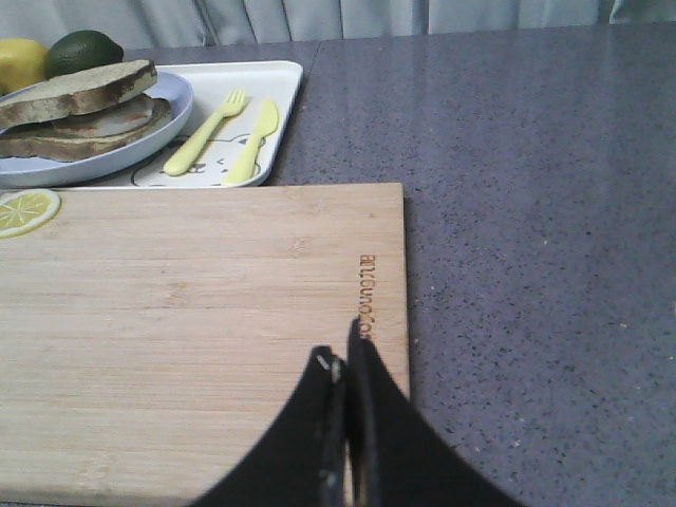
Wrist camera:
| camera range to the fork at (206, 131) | 19.6 inches. |
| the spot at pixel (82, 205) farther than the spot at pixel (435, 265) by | 2.4 inches. |
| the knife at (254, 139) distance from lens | 19.1 inches. |
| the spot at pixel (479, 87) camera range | 21.6 inches. |
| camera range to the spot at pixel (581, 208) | 15.0 inches. |
